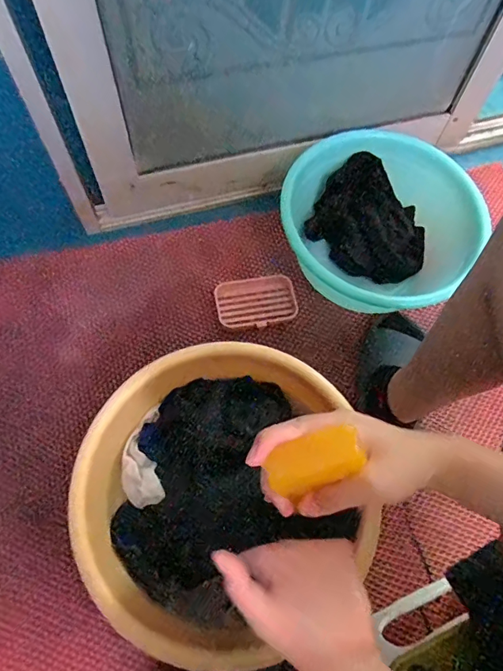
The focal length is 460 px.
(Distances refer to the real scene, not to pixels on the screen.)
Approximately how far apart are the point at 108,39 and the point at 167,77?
0.093m

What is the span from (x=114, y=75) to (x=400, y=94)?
48.5 cm

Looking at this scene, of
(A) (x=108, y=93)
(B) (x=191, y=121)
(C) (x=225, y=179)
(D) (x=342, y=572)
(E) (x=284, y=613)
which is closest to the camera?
(E) (x=284, y=613)

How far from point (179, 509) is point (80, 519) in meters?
0.124

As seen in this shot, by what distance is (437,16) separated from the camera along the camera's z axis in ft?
2.211

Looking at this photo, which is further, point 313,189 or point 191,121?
point 313,189

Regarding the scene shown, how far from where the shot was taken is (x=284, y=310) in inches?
30.31

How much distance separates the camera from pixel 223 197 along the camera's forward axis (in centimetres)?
82.0

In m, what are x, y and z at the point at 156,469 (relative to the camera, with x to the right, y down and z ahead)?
(-0.126, 0.178, 0.614)

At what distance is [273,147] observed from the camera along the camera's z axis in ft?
2.629

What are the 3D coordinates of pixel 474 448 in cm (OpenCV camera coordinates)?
(15.7, 7.9, 32.3)

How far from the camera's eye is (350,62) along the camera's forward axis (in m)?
0.721

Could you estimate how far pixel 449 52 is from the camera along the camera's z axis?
72.6 centimetres

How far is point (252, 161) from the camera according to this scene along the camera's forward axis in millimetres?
774

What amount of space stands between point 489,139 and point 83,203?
799 millimetres

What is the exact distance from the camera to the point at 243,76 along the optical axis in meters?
0.669

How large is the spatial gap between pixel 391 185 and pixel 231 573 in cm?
69.4

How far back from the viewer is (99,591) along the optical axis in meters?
0.495

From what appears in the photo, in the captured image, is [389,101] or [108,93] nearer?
[108,93]

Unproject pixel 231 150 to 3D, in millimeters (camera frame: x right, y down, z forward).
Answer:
(-34, -314, 777)

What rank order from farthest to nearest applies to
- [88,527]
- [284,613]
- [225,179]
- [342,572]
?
[225,179]
[88,527]
[342,572]
[284,613]

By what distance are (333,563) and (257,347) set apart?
33.1 cm

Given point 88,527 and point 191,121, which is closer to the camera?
point 88,527
